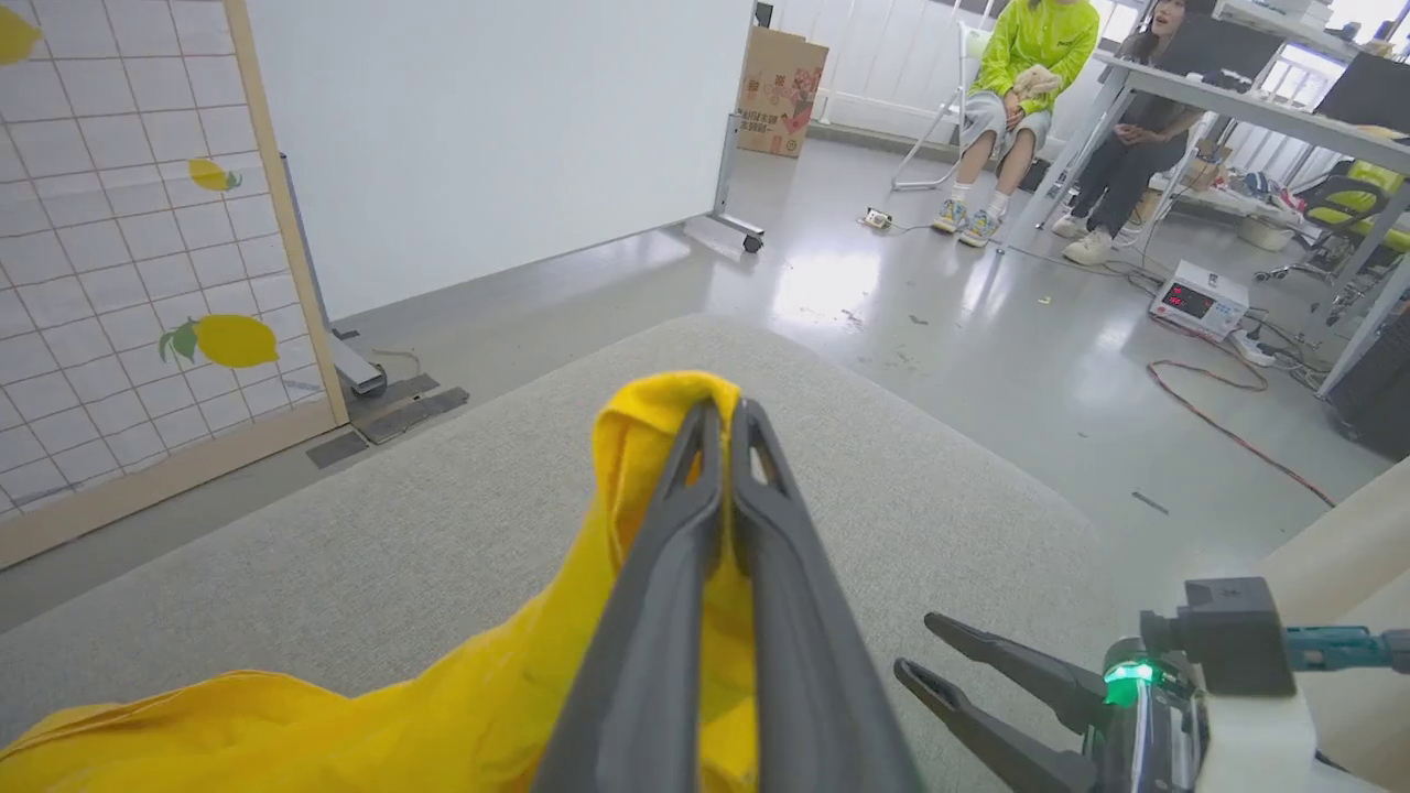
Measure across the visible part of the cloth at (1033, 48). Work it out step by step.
Physical span ~ 40.5 cm
Edges: (993, 33), (1082, 67)
Span in pixels = sqrt((1082 - 993)**2 + (67 - 33)**2) = 95 px
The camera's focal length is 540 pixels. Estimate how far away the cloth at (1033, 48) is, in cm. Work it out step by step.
Distance = focal length * physical span / span in pixels = 540 * 40.5 / 95 = 230.2 cm
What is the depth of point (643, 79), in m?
1.18
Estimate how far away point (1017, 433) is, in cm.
127.8
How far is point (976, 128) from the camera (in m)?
2.48
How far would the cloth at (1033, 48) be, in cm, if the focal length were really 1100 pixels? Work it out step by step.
Distance = focal length * physical span / span in pixels = 1100 * 40.5 / 95 = 468.9 cm
